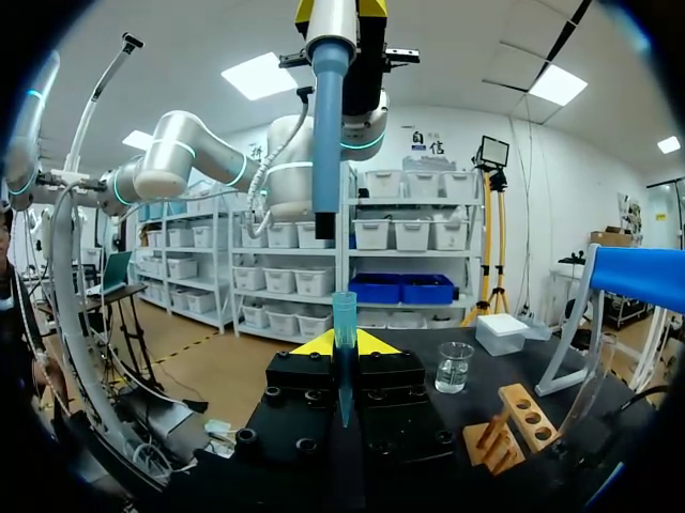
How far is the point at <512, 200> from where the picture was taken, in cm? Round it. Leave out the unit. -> 197
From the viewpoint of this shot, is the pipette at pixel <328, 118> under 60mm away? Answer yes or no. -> no
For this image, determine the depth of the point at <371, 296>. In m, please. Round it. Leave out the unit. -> 1.75
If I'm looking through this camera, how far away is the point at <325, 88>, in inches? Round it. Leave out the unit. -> 3
